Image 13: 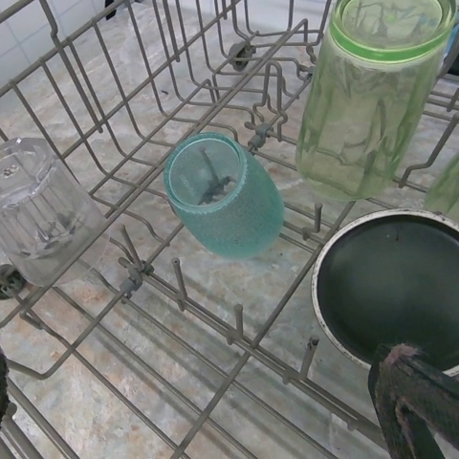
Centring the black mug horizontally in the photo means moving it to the left.
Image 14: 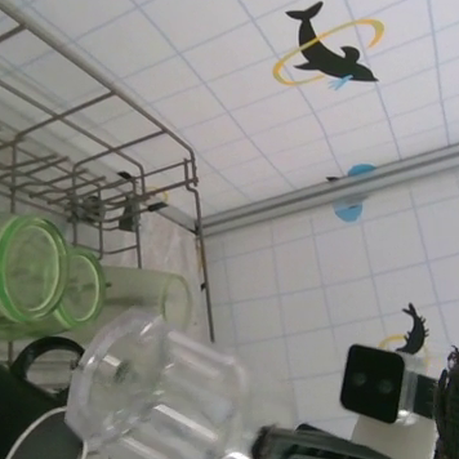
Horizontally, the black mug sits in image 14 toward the left.
